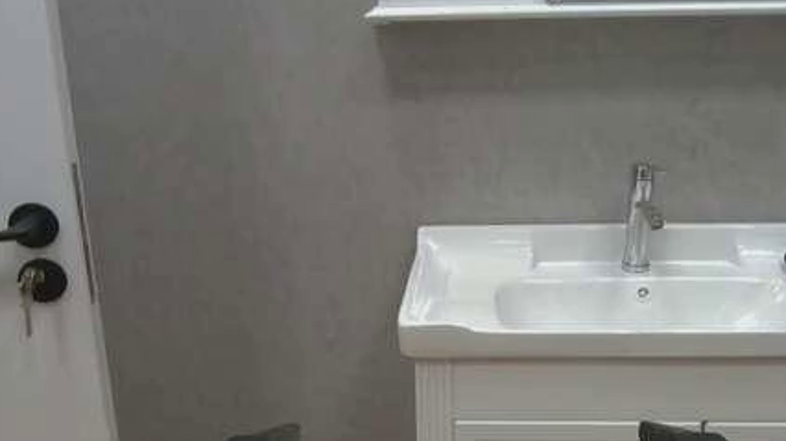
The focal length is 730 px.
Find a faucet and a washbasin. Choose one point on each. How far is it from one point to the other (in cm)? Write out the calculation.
Faucet: at (644, 218), depth ≈ 128.0 cm
Washbasin: at (493, 292), depth ≈ 121.6 cm
Difference across the image ≈ 30.0 cm
Depth difference = 128.0 − 121.6 = 6.4 cm
Total distance = √(difference across the image² + depth difference²) = √(30.0² + 6.4²) = 30.7 cm
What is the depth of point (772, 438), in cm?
96.9
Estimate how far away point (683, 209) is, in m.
1.362
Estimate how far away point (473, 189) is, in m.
1.368
